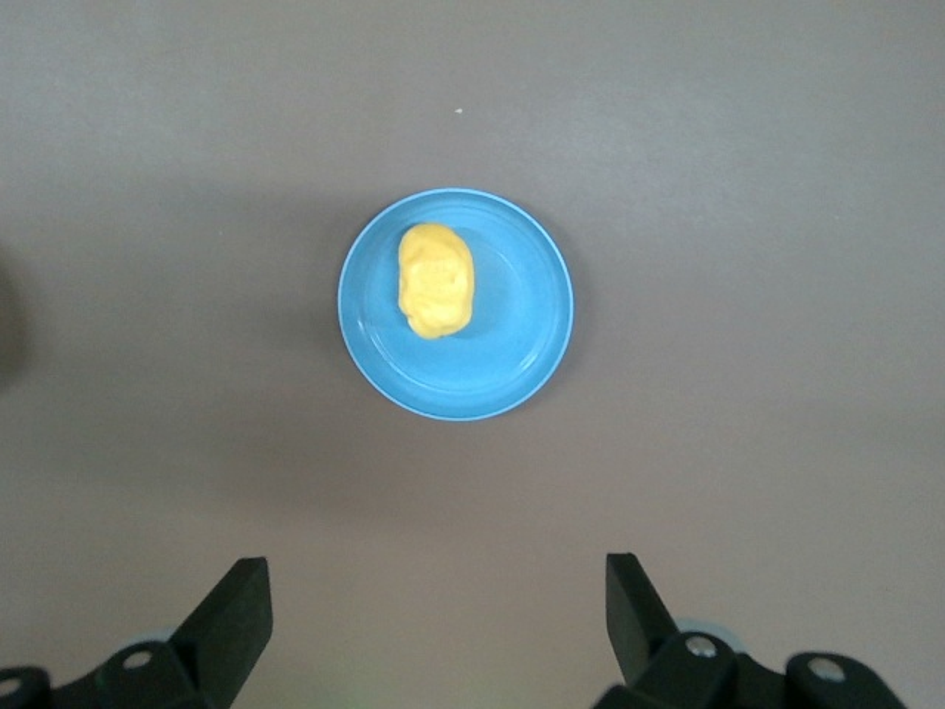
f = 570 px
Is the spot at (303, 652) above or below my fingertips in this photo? below
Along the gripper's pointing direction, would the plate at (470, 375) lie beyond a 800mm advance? no
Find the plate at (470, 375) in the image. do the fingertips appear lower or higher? lower
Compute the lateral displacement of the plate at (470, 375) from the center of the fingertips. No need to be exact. 9mm to the right
